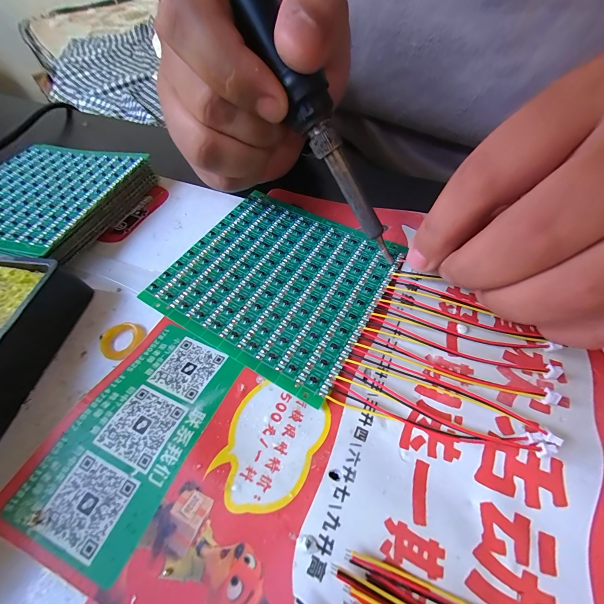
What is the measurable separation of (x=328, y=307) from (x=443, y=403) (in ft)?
0.20

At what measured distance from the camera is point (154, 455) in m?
0.10

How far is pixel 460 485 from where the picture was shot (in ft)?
0.32

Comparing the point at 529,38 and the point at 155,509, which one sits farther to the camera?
the point at 529,38

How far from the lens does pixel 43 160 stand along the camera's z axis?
204 millimetres

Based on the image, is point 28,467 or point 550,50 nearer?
point 28,467

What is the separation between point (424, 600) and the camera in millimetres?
81

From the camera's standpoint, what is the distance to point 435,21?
0.17 m

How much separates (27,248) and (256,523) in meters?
0.17

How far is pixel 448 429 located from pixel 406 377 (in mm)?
23

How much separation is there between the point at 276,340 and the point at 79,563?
0.09m

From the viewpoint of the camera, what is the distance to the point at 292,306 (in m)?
0.14

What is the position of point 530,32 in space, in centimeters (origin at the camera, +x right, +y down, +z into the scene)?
(12.1, -14.3, 15.8)

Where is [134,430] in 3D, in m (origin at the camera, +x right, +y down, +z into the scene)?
(-0.061, 0.047, 0.108)

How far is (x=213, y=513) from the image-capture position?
0.313 feet

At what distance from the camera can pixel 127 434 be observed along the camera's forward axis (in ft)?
0.35

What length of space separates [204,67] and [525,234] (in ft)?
0.39

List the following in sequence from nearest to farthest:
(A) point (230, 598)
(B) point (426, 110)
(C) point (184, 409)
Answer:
(A) point (230, 598) → (C) point (184, 409) → (B) point (426, 110)

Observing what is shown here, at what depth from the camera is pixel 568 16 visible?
0.488 feet

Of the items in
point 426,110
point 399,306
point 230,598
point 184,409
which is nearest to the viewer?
point 230,598

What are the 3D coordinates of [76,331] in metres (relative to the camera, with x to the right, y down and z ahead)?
(-0.111, 0.015, 0.146)

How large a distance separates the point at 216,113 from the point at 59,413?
0.14 metres

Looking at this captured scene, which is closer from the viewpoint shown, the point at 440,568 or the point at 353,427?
the point at 440,568
